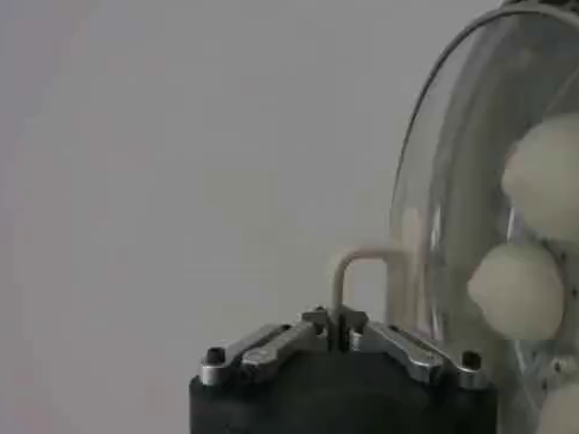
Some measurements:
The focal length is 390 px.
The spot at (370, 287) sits 0.51 meters from the camera.
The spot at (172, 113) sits 0.51 meters from the camera.
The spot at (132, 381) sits 0.53 meters from the camera.
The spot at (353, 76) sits 0.51 meters from the camera.
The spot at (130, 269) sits 0.53 meters from the camera.
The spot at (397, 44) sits 0.51 meters from the camera.
